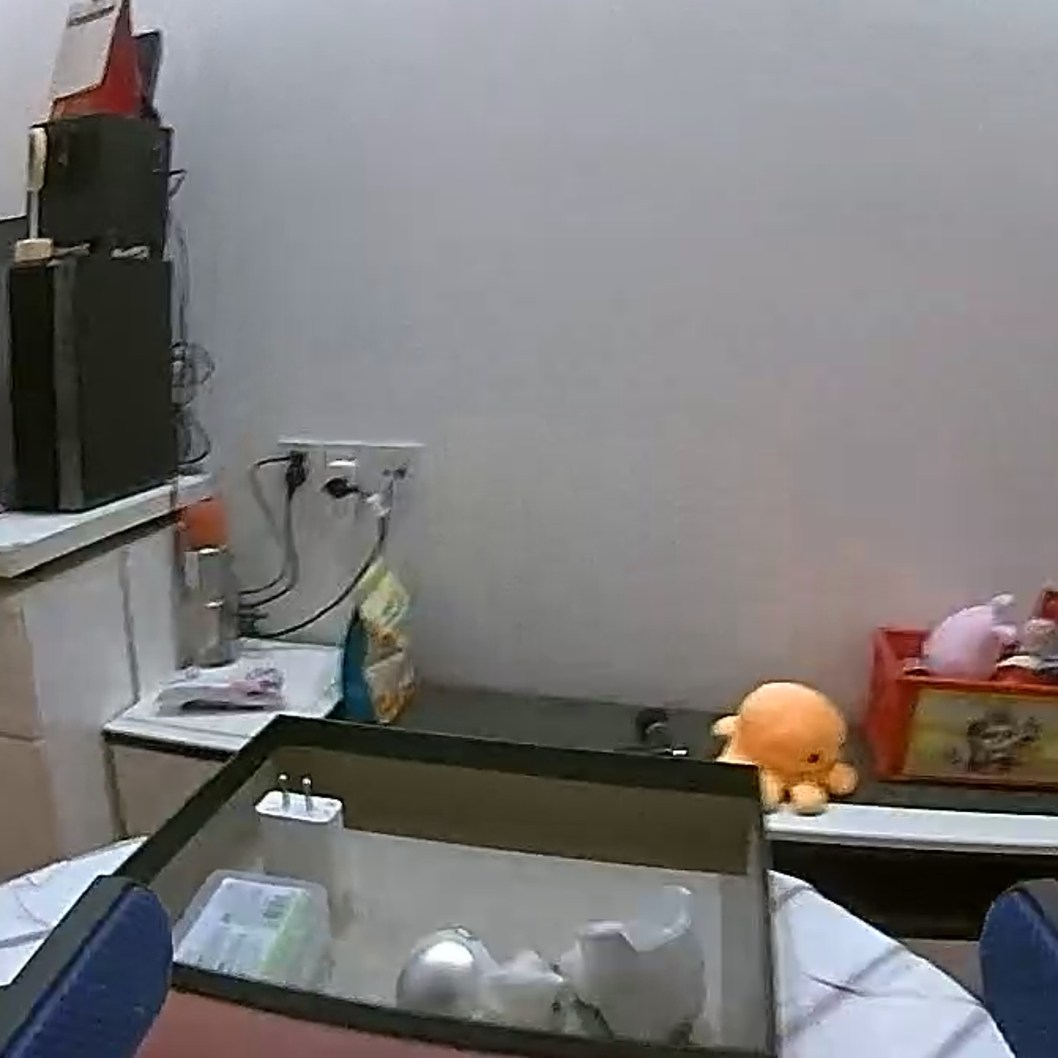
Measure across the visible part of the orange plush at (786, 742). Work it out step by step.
True size ≈ 18.7 cm
Opposite edges: (742, 698), (841, 797)
Size in pixels = √((841 - 742)² + (797 - 698)²) = 140 px
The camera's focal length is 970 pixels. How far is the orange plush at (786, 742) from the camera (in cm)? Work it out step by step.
Distance = focal length · true size / size in pixels = 970 · 18.7 / 140 = 129.6 cm
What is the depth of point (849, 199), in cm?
128.6
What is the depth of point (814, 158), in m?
1.28
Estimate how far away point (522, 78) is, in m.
1.30
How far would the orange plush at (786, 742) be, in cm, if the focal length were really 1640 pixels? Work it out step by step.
Distance = focal length · true size / size in pixels = 1640 · 18.7 / 140 = 219.1 cm
